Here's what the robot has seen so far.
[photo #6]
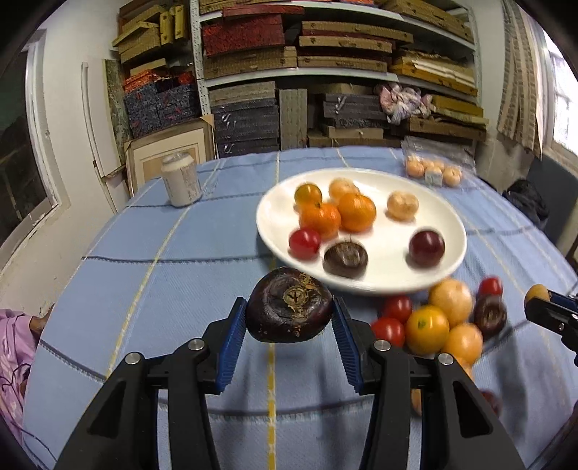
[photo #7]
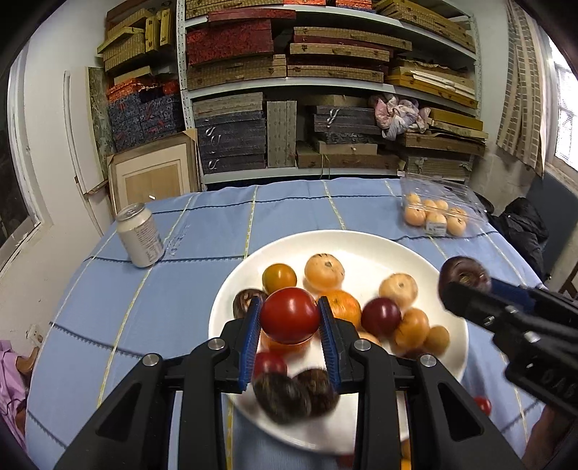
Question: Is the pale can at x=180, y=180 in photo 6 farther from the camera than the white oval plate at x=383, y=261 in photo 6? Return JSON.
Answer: {"result": true}

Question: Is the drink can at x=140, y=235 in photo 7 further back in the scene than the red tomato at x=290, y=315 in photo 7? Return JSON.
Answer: {"result": true}

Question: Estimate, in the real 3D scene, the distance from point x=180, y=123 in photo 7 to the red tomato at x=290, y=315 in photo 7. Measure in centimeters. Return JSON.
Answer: {"result_cm": 135.0}

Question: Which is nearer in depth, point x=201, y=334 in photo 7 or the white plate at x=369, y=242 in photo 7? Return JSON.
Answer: {"result": "point x=201, y=334 in photo 7"}

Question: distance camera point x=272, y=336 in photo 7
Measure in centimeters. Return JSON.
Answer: {"result_cm": 10.5}

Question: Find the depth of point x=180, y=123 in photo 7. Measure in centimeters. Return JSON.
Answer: {"result_cm": 103.5}

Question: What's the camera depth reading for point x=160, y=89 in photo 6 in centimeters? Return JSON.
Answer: {"result_cm": 100.9}

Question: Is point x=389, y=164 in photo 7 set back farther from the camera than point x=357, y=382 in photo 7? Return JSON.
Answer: {"result": true}

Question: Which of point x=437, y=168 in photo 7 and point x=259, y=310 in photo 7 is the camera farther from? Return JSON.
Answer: {"result": "point x=437, y=168 in photo 7"}

